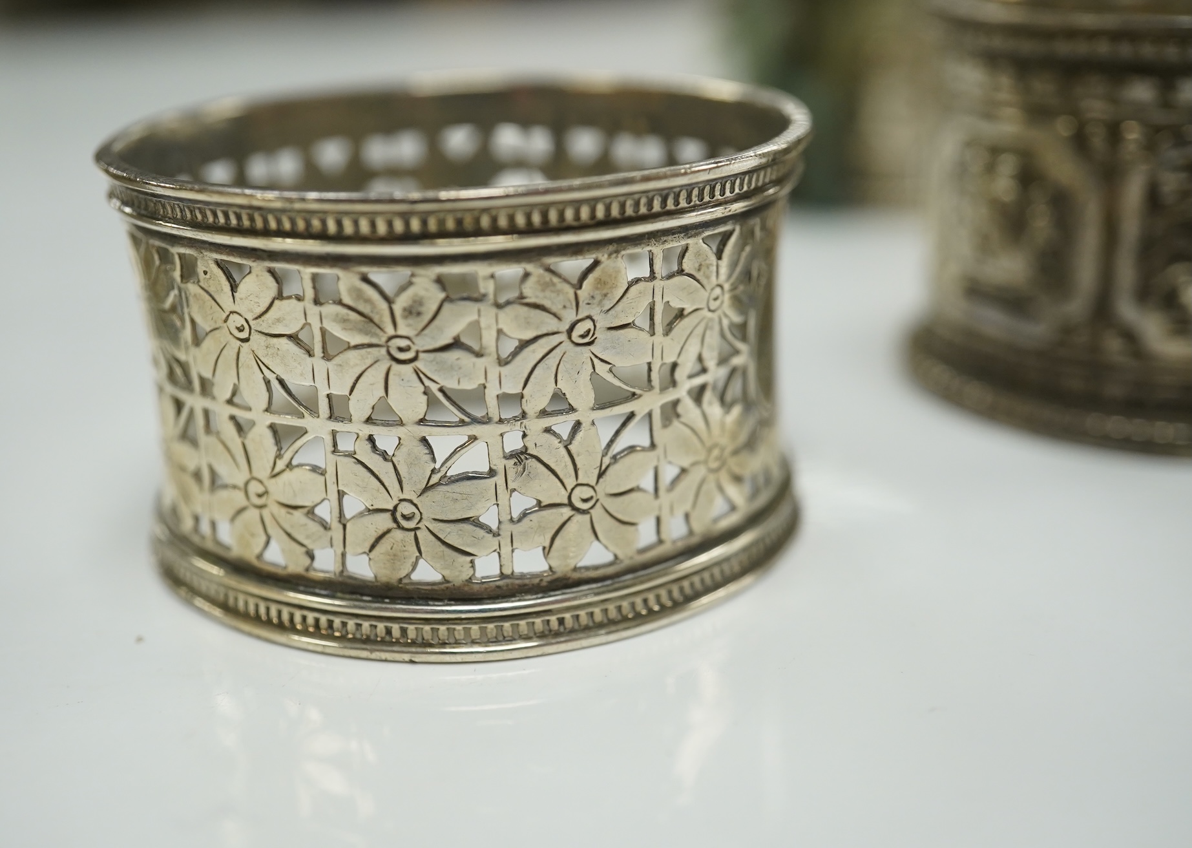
Between the embossed silver napkin ring near column 464, row 359 and the beaded rim near column 465, row 205, what's the distance? Give it in cm. Leave out the unit. Answer: 1.0
width of the embossed silver napkin ring near column 464, row 359? Give it in cm. Leave out the unit. Answer: 4.1
Along the viewing direction, how far away is the embossed silver napkin ring near column 464, row 359? Give it in cm. Leave out the unit. Answer: 12.4
Guess the length of the beaded rim near column 465, row 205. Give it in cm. Leave out the unit. Answer: 4.4
